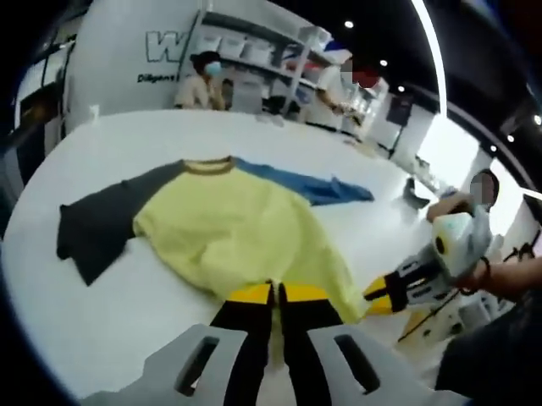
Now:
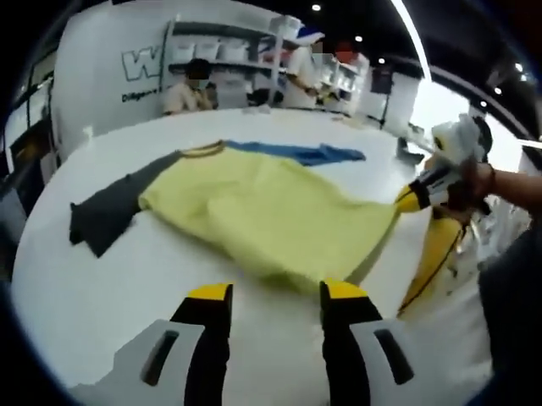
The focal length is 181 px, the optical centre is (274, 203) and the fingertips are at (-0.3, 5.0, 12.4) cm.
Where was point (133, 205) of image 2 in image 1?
[128, 226]
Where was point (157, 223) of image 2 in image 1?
[152, 257]
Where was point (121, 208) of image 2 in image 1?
[114, 227]
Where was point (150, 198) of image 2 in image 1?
[145, 222]
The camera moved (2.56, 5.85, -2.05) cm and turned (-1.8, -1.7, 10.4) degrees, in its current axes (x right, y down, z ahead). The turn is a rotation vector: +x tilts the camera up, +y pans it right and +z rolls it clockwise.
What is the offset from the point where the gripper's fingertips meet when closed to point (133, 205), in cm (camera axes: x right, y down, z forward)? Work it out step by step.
Match in image 1: (128, 226)
Lens distortion: too large to triangulate
Depth ≈ 21.1 cm
Right of the camera ≈ -21.3 cm
Down from the camera ≈ 0.4 cm
From the fingertips = (right, down, depth) - fingertips = (-21.3, 0.4, 21.1) - (-0.3, 5.0, 12.4) = (-21.0, -4.6, 8.7) cm
If I closed now, would that point be between the fingertips? no
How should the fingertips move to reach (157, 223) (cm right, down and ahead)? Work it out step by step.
Match in image 1: (152, 257)
Lens distortion: too large to triangulate
Depth ≈ 20.2 cm
Right of the camera ≈ -15.5 cm
Down from the camera ≈ 2.7 cm
From the fingertips = (right, down, depth) - fingertips = (-15.5, 2.7, 20.2) - (-0.3, 5.0, 12.4) = (-15.2, -2.3, 7.8) cm
If I closed now, would that point be between the fingertips? no
